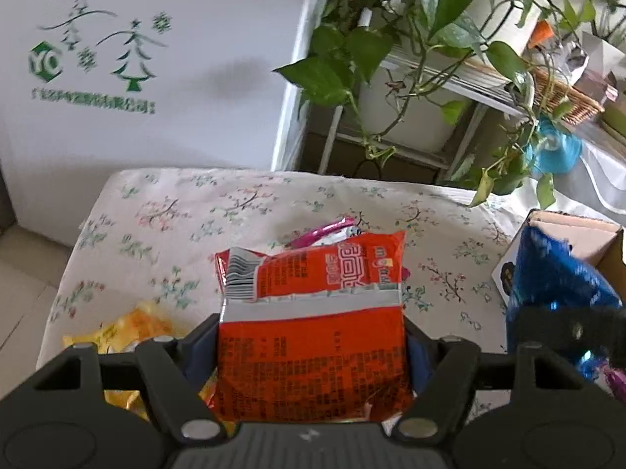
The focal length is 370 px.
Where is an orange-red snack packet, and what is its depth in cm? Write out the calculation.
Location: (312, 322)
Edge pixels: (219, 332), (403, 326)
Size in the image = √((403 − 219)² + (332 − 326)²) = 184 px
Physical size ≈ 6.5 cm
Depth = focal length × physical size ÷ size in the image = 370 × 6.5 ÷ 184 = 13.1 cm
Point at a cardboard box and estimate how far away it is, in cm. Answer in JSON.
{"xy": [595, 241], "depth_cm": 34.6}
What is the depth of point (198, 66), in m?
0.353
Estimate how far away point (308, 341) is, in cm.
12.2
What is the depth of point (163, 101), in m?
0.383
